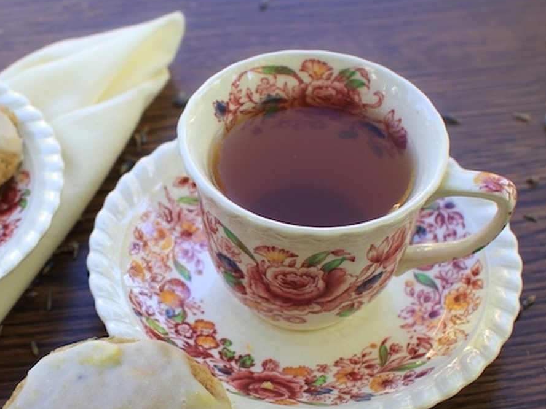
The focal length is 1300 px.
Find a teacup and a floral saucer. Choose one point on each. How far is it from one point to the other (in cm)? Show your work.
Teacup: pixel (328, 251), depth ≈ 39.2 cm
Floral saucer: pixel (300, 364), depth ≈ 42.6 cm
Gap across the image ≈ 3.8 cm
Depth gap = 42.6 − 39.2 = 3.4 cm
Distance = √(gap across the image² + depth gap²) = √(3.8² + 3.4²) = 5.1 cm
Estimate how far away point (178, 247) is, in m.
0.464
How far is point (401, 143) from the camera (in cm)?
42.1
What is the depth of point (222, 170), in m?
0.426
